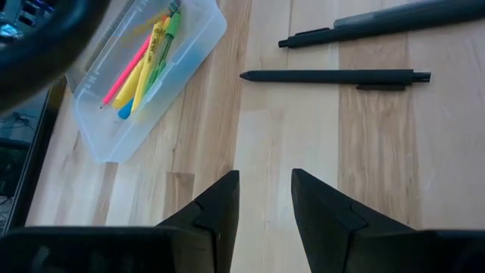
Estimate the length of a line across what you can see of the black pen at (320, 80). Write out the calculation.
Real size: about 13.4 cm
Endpoints: (250, 81), (430, 79)
Apparent size = sqrt((430 - 250)^2 + (81 - 79)^2) = 180 px
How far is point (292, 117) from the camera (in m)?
0.199
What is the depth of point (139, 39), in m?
0.328
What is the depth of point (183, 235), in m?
0.039
